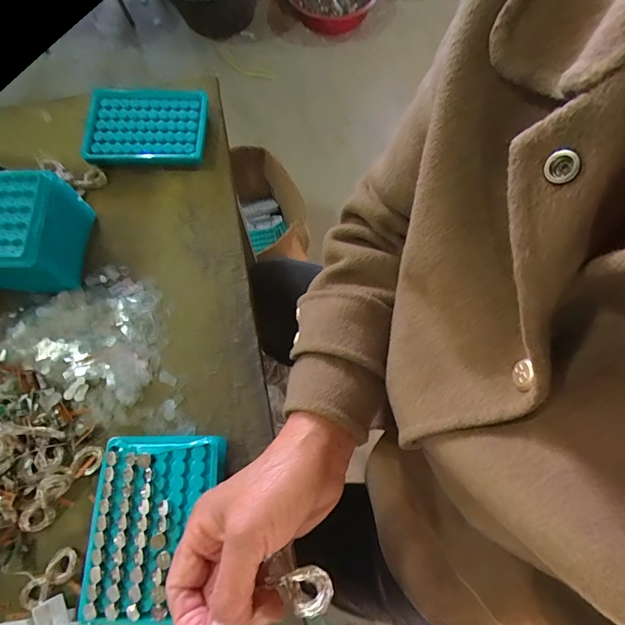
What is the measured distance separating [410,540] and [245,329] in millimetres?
267

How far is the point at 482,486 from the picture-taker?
200mm

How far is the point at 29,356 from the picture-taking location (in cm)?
36.3

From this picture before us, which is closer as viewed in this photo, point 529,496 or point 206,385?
point 529,496

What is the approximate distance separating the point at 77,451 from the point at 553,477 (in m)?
0.36

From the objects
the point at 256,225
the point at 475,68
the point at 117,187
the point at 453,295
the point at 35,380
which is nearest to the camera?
the point at 475,68

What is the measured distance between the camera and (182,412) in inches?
13.94

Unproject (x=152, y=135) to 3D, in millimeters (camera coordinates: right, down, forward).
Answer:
(-177, -196, 428)

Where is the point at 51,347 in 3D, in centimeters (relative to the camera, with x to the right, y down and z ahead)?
(-24.1, 3.2, 35.8)

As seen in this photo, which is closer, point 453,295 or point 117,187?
point 453,295

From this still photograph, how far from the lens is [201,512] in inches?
9.29

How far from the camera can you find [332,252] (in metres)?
0.33

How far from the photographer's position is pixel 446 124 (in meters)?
0.20

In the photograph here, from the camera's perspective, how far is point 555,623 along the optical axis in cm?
27.7

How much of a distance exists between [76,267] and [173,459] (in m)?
0.21

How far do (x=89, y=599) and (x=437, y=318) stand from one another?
1.040 feet

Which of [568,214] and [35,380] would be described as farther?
[35,380]

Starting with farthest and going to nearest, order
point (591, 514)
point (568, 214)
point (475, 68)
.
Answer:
1. point (475, 68)
2. point (591, 514)
3. point (568, 214)

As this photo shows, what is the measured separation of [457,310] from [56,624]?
368 millimetres

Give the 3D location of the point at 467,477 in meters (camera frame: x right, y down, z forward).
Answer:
(0.084, 0.090, 0.209)

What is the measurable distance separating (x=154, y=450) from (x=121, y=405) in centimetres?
6.5

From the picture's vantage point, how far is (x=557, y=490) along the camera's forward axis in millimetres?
175

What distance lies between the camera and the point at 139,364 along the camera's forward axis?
364 millimetres
